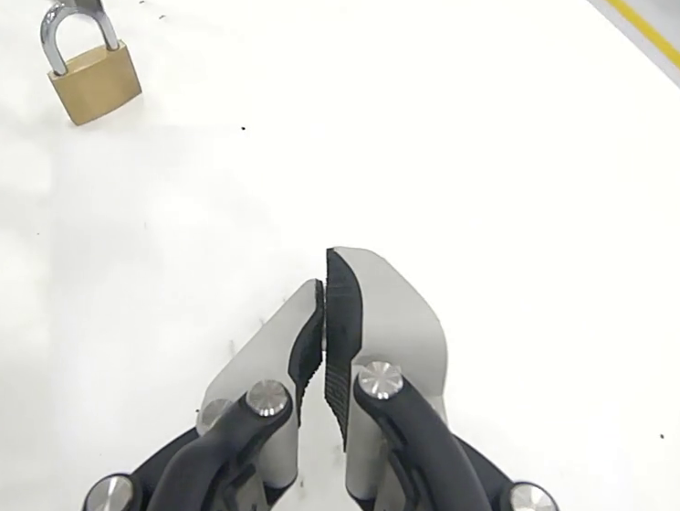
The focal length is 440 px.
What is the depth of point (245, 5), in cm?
31.1
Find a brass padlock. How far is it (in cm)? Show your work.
Pixel: (95, 82)
Edges: (49, 75), (119, 40)
Apparent size = √((119 - 49)² + (75 - 40)²) = 78 px
Physical size ≈ 4.2 cm
Depth = focal length × physical size / apparent size = 440 × 4.2 / 78 = 23.7 cm
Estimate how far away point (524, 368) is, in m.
0.193
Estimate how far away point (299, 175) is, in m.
0.238
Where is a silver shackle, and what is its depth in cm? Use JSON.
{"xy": [107, 28], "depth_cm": 22.4}
